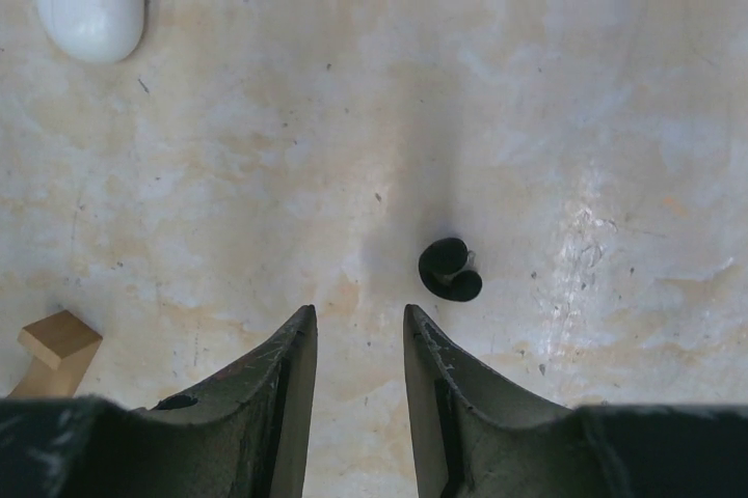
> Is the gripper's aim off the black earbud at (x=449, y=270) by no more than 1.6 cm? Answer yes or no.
no
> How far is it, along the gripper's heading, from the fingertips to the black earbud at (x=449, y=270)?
2.8 cm
